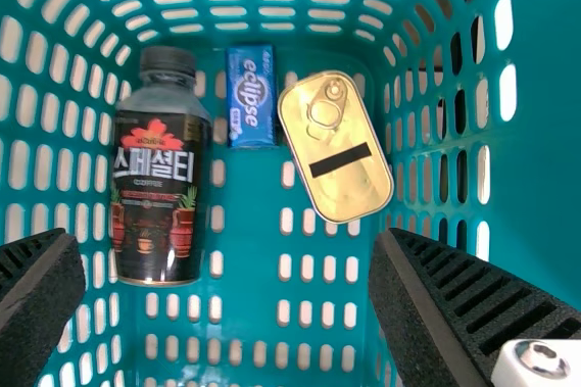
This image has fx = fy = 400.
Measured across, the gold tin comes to 5.6 cm.
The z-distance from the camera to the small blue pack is 29.6 cm.
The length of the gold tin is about 10.0 cm.
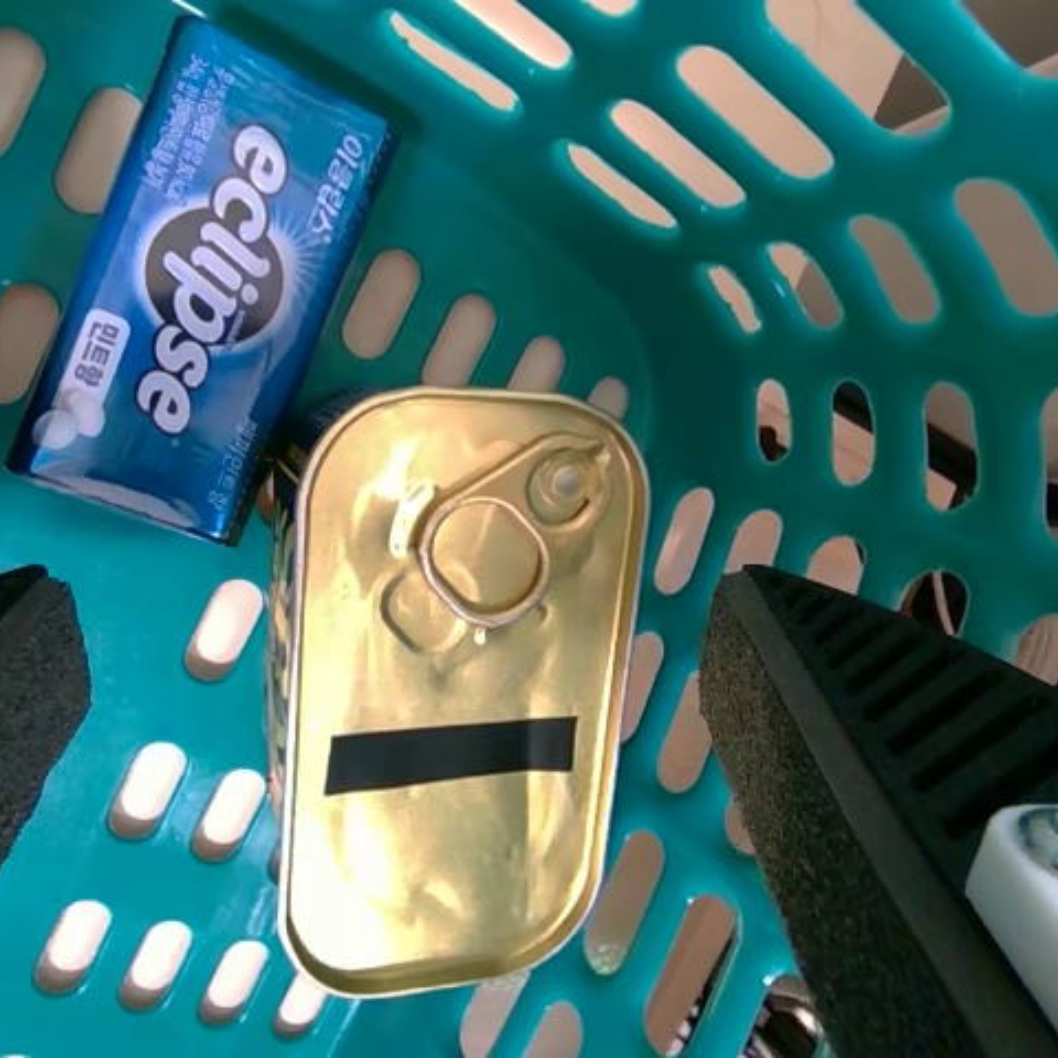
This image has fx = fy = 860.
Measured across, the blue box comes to 3.6 cm.
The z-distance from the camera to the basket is 16.2 cm.
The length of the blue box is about 7.3 cm.
